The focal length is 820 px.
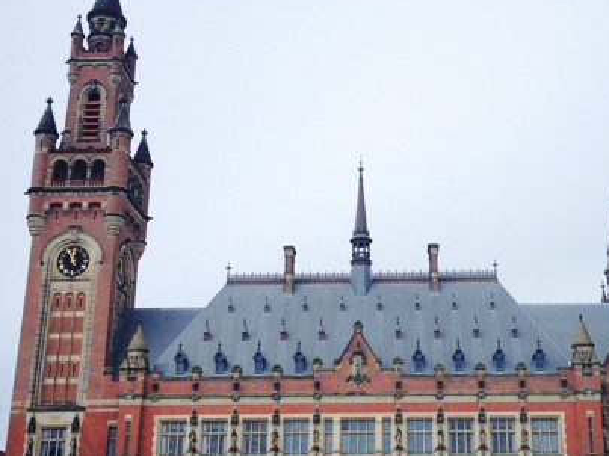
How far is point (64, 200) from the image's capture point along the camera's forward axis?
72193 millimetres

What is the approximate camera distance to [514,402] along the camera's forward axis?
61865 mm

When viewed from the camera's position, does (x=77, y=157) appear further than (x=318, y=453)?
Yes

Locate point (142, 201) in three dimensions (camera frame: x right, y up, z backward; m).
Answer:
(-15.18, 2.43, -78.98)

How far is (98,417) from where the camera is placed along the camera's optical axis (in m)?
65.7

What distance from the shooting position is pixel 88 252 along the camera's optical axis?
71042mm

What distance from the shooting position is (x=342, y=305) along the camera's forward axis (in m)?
70.4

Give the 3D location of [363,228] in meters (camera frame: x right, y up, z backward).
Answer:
(5.26, -0.09, -73.04)

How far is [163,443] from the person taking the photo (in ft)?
209

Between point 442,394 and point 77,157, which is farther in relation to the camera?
point 77,157

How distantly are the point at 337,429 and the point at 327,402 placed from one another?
2.25 m

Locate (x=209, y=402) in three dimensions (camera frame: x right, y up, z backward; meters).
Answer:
(-7.44, -13.70, -64.40)

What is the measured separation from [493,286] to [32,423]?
3968 cm

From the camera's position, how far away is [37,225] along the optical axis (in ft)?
235

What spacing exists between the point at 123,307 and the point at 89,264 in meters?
5.20

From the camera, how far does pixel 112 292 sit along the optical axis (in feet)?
229

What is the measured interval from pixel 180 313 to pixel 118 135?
1659 centimetres

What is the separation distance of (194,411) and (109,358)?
362 inches

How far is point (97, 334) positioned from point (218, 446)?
45.7ft

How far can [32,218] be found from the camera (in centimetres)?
7198
